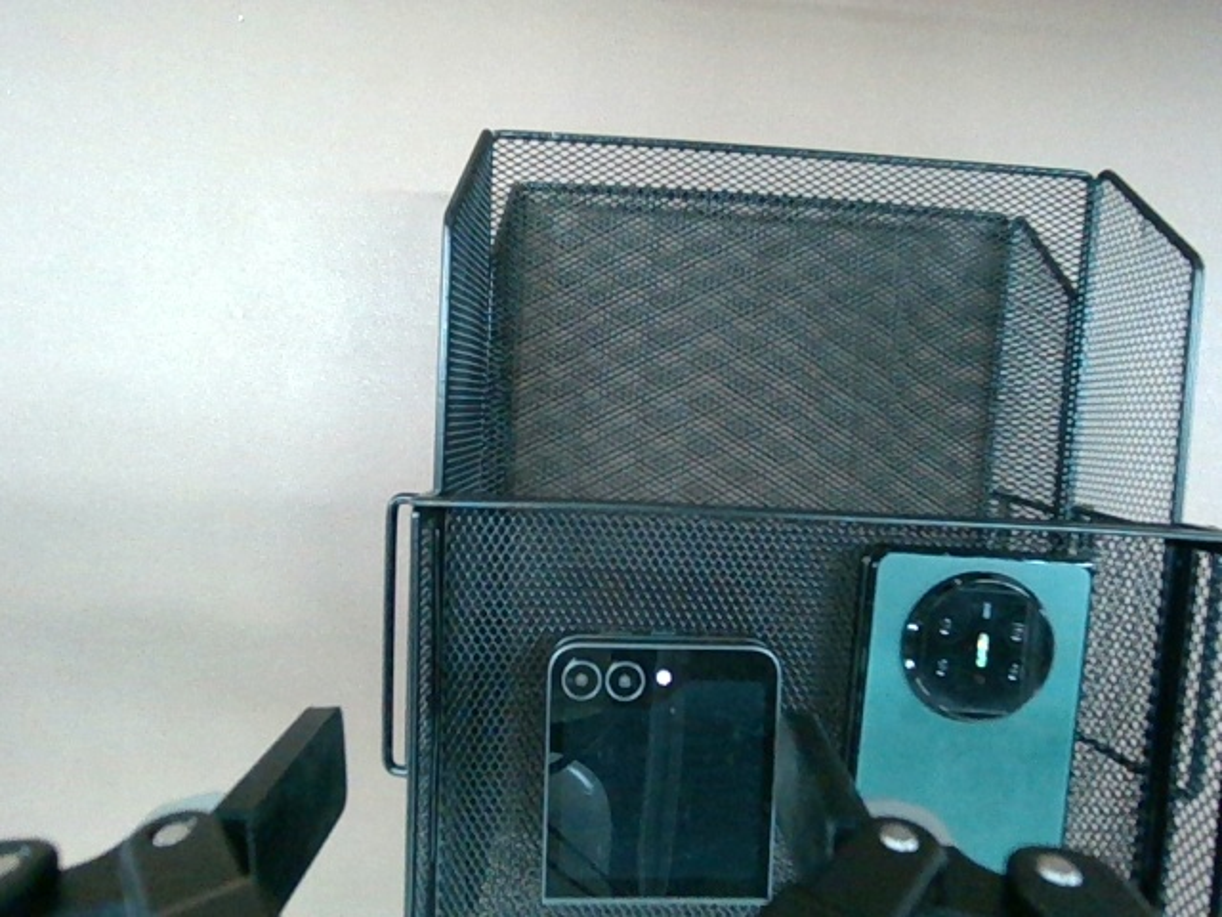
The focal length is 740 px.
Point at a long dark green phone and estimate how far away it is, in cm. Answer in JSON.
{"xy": [976, 709], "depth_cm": 22.6}
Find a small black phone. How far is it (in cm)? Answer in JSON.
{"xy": [661, 768], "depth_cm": 22.9}
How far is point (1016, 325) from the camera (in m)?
0.347
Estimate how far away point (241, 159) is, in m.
0.351
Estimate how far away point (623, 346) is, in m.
0.358
